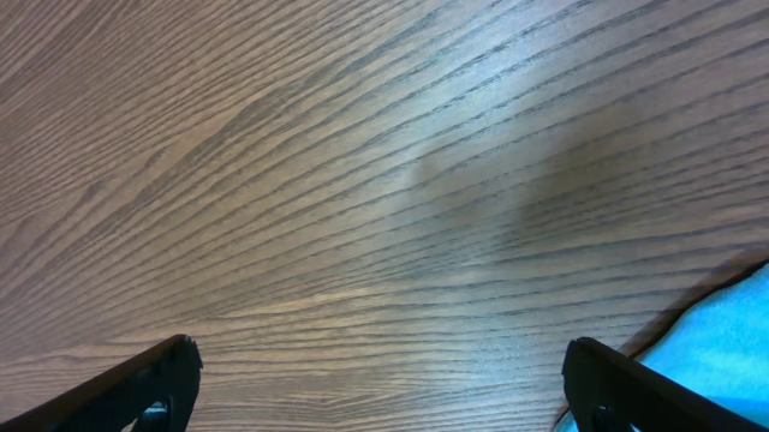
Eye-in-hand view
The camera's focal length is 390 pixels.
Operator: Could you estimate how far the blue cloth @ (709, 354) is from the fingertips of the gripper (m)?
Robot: About 0.164 m.
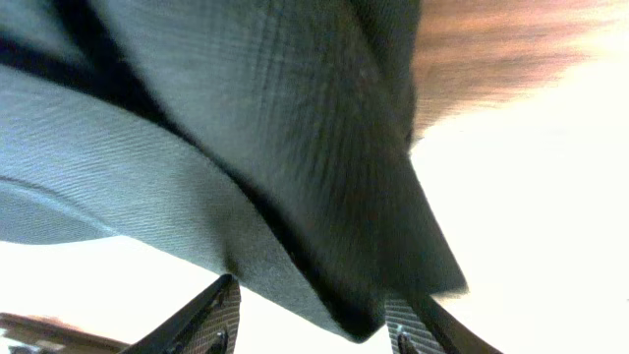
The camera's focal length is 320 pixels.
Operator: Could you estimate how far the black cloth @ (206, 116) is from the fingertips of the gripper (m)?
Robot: About 0.062 m.
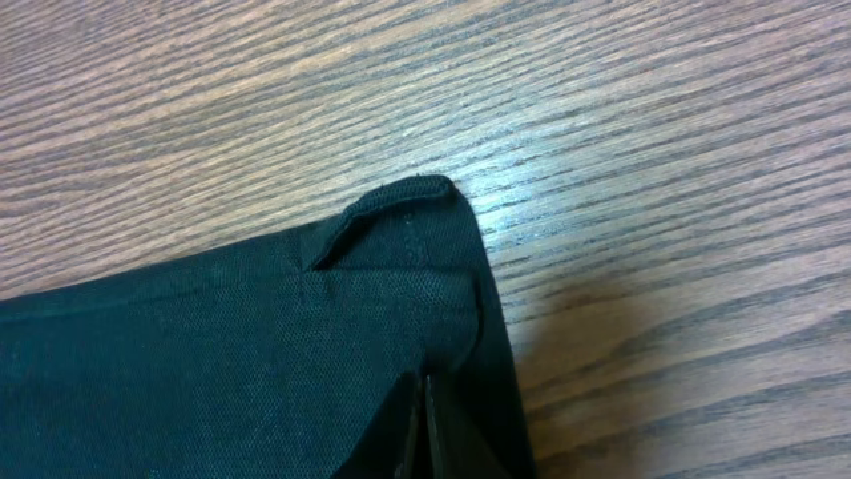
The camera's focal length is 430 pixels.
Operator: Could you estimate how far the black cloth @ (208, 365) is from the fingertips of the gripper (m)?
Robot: About 0.067 m.
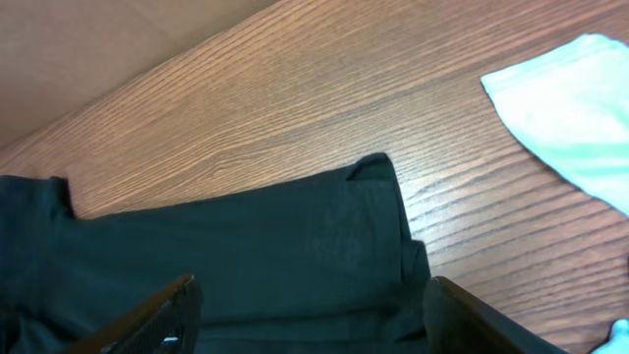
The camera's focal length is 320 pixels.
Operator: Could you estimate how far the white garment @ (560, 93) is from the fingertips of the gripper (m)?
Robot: About 0.260 m.
